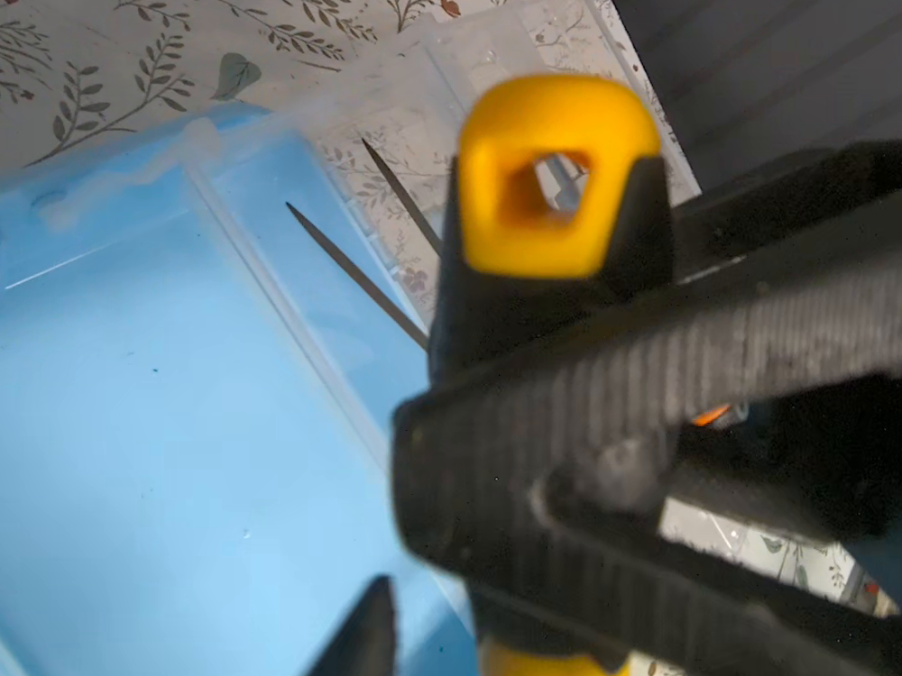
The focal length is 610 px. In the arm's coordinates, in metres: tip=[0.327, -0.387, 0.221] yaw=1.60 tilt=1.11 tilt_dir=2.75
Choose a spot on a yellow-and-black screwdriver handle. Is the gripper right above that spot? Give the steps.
Yellow-and-black screwdriver handle: at (536, 266)
Going straight down, the gripper lands at: (535, 612)
Offset right in the image ~ -0.031 m
Offset up in the image ~ 0.031 m
Image right, in the arm's axes = (cos(yaw), sin(yaw)) = (cos(1.60), sin(1.60)) = (-0.029, 1.000)
Image up, in the arm's axes = (-sin(yaw), cos(yaw)) = (-1.000, -0.029)
Move = offset right * image right + offset up * image up = -0.031 * (-0.029, 1.000) + 0.031 * (-1.000, -0.029) = (-0.030, -0.032) m
Target = tip + move = (0.327, -0.387) + (-0.030, -0.032) = (0.297, -0.419) m
Distance to move = sqrt((-0.030)**2 + (-0.032)**2) = 0.044 m
Lined up (within 0.02 m)? 0.044 >= 0.02, so no
